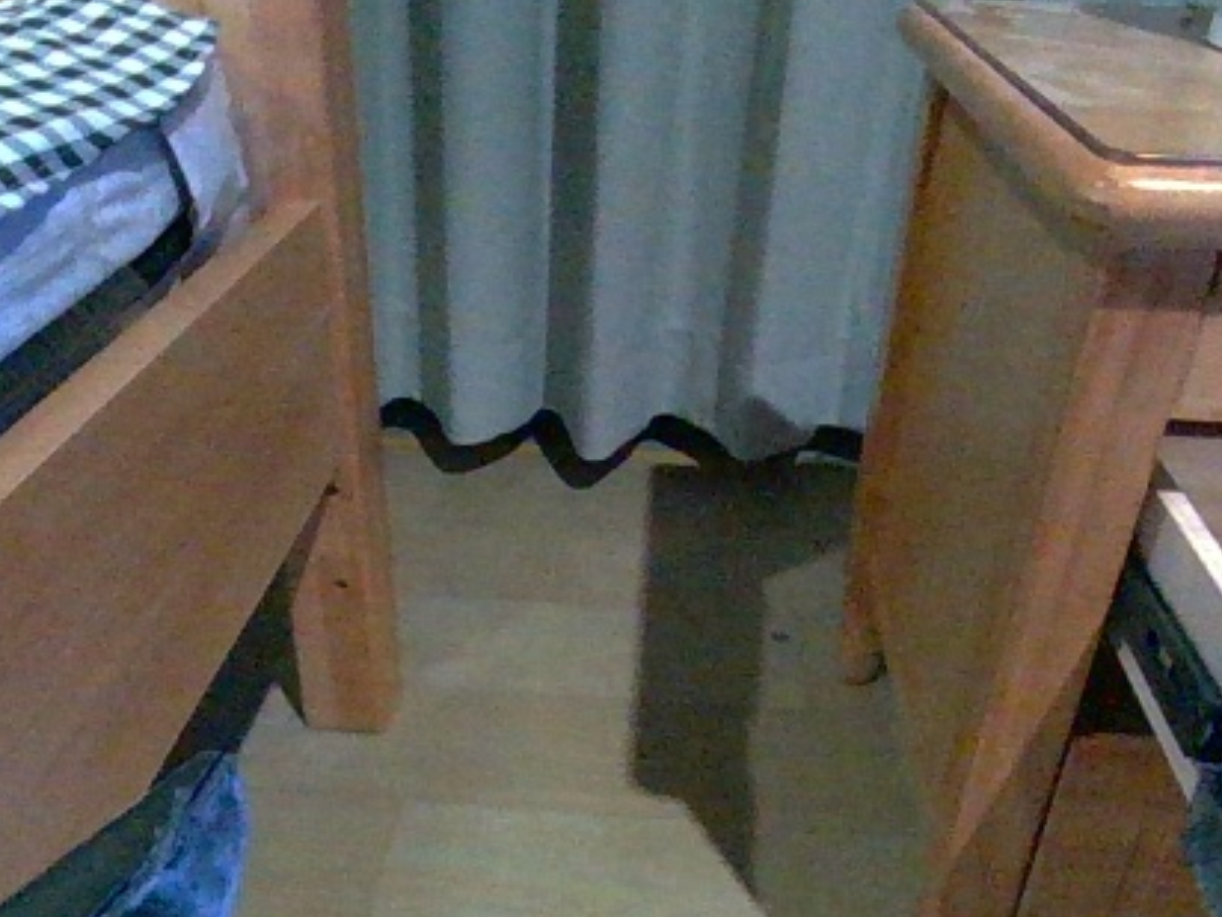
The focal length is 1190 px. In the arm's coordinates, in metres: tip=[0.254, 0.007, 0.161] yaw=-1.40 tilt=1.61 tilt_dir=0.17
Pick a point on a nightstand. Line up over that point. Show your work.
Nightstand: pixel (1036, 422)
Where the gripper would land: below the picture
Gap right in the picture ~ 0.158 m
Gap up in the picture ~ 0.340 m
Picture right, in the arm's axes = (cos(yaw), sin(yaw)) = (cos(-1.40), sin(-1.40)) = (0.170, -0.985)
Picture up, in the arm's axes = (-sin(yaw), cos(yaw)) = (0.985, 0.170)
Move = gap right * picture right + gap up * picture up = 0.158 * (0.170, -0.985) + 0.340 * (0.985, 0.170) = (0.362, -0.098) m
New position = tip + move = (0.254, 0.007) + (0.362, -0.098) = (0.616, -0.091) m
Length of the move = sqrt(0.362**2 + (-0.098)**2) = 0.375 m
Already lined up (within 0.02 m)? 0.375 >= 0.02, so no
